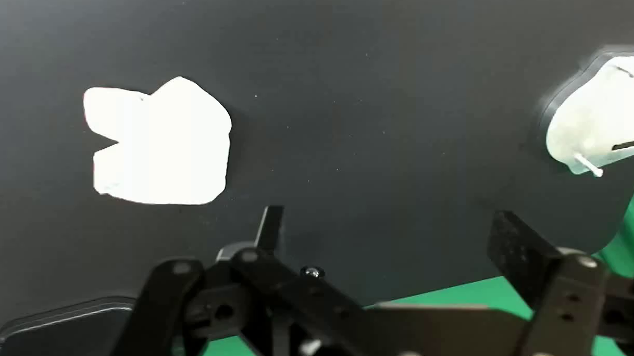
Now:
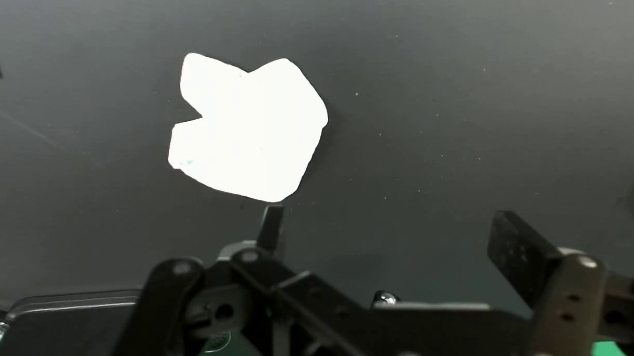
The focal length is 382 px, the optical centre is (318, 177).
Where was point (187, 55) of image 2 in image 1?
[87, 90]
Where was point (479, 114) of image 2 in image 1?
[371, 94]
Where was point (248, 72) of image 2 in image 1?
[149, 94]
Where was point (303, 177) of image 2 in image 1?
[227, 176]
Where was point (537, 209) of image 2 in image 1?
[448, 166]
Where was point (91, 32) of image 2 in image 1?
out of view
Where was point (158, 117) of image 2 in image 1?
[77, 150]
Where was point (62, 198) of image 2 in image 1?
[14, 232]
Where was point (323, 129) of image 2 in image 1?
[230, 134]
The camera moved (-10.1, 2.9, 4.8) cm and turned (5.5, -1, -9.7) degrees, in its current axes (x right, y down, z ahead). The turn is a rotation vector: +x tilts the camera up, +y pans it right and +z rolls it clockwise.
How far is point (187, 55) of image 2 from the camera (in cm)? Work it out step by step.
Same point in image 1: (87, 90)
Lens distortion: small
With the camera's turn undone = (87, 90) rotated by (-5.5, 1, 9.7) degrees = (115, 93)
Shift in x = 115 - 187 = -72 px
Pixels from centre = 115 - 318 = -203 px
Depth = (focal length * move right - pixels from centre * move ahead) / shift = (382 * (-10.1) - (-203) * 4.8) / (-72) = (-3858.2 - (-974.4)) / (-72) = -2883.8 / (-72) = 40.1 cm
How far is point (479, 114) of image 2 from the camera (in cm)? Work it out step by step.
Same point in image 1: (371, 94)
Lens distortion: small
With the camera's turn undone = (371, 94) rotated by (-5.5, 1, 9.7) degrees = (387, 142)
Shift in x = 387 - 479 = -92 px
Pixels from centre = 387 - 318 = 69 px
Depth = (focal length * move right - pixels from centre * move ahead) / shift = (382 * (-10.1) - 69 * 4.8) / (-92) = (-3858.2 - 331.2) / (-92) = -4189.4 / (-92) = 45.5 cm
